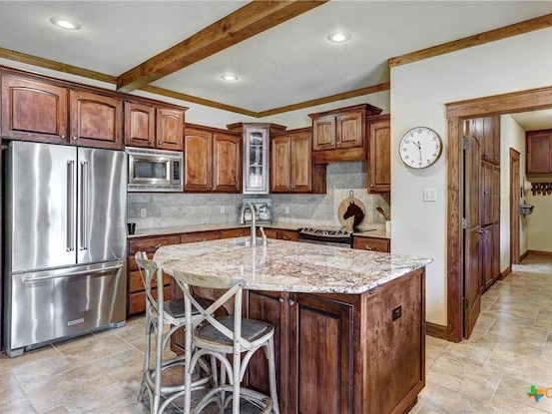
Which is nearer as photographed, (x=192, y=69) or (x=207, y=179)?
(x=192, y=69)

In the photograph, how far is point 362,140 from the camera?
4.18 m

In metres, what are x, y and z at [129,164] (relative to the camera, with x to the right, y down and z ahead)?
(-1.62, -0.47, 3.92)

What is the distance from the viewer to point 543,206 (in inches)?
281

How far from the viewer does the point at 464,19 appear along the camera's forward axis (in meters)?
2.67

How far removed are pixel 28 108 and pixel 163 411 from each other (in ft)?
9.08

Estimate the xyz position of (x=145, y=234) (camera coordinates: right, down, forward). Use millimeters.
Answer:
(-1451, 311, 3943)

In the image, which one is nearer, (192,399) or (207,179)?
(192,399)

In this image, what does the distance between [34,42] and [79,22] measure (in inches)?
28.9

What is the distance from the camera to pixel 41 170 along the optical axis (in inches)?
123

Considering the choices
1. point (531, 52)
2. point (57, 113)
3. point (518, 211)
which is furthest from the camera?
point (518, 211)

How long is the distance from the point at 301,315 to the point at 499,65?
2667 mm

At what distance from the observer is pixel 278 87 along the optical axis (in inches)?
178

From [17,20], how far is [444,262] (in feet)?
13.7

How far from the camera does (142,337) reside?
3.41 meters

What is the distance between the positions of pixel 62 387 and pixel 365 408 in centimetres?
214

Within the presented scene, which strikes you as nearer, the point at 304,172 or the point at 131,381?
the point at 131,381

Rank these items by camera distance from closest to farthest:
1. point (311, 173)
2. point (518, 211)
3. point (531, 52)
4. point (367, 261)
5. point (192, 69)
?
point (367, 261)
point (531, 52)
point (192, 69)
point (311, 173)
point (518, 211)

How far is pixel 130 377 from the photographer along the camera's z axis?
2.64m

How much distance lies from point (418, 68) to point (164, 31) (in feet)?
7.74

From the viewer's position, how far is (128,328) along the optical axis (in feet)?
12.0

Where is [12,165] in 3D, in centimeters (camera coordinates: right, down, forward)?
(-219, -35, 300)

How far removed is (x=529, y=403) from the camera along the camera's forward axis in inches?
85.7
